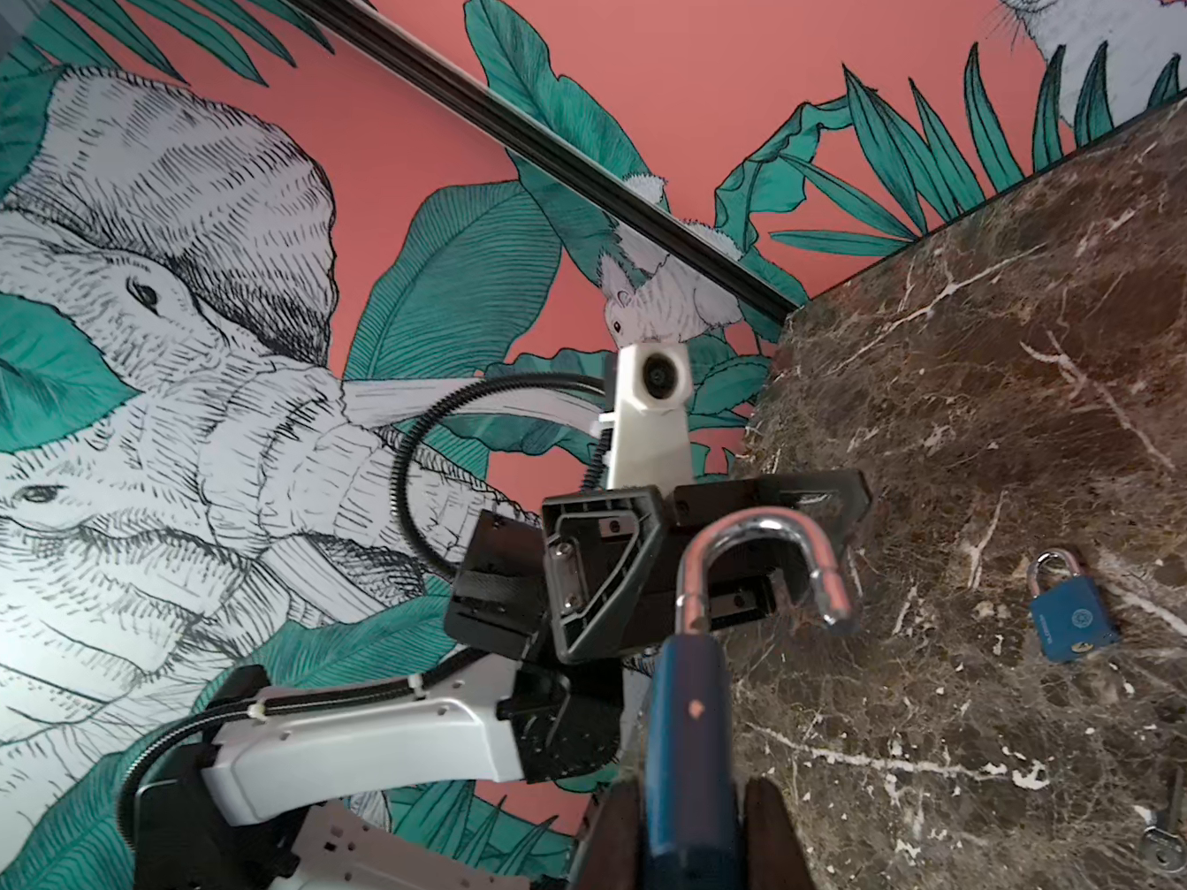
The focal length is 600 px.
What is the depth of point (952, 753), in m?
0.379
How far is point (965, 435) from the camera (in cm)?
48.4
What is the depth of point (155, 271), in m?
0.672
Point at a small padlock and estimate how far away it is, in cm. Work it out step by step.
Position in the image: (1070, 616)
Opposite edges: (1041, 552), (1084, 654)
Apparent size = √((1084 - 1041)² + (654 - 552)²) = 111 px
True size ≈ 6.8 cm
Depth = focal length × true size / apparent size = 600 × 6.8 / 111 = 36.8 cm
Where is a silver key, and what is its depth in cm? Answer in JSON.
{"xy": [1164, 852], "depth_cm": 26.7}
